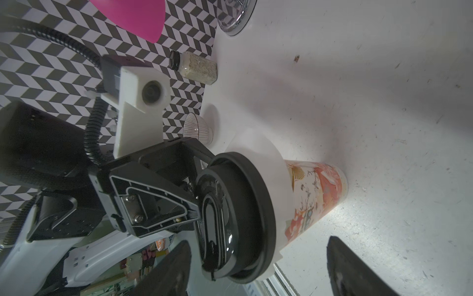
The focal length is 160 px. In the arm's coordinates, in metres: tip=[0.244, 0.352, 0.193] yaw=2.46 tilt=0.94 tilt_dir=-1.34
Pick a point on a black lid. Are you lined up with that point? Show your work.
Black lid: at (245, 204)
Where the gripper would land, going straight down: (251, 246)
Error right in the image ≈ -0.003 m
Error up in the image ≈ 0.022 m
Image right, in the arm's axes = (cos(yaw), sin(yaw)) = (cos(2.46), sin(2.46)) = (-0.777, 0.630)
Image up, in the arm's axes = (-sin(yaw), cos(yaw)) = (-0.630, -0.777)
Move = error right × image right + error up × image up = -0.003 × (-0.777, 0.630) + 0.022 × (-0.630, -0.777) = (-0.012, -0.019) m
Goal = tip + move = (0.244, 0.352) + (-0.012, -0.019) = (0.232, 0.333) m
Distance to move = √((-0.012)² + (-0.019)²) = 0.022 m
Lined up (within 0.02 m)? 0.022 ≥ 0.02, so no
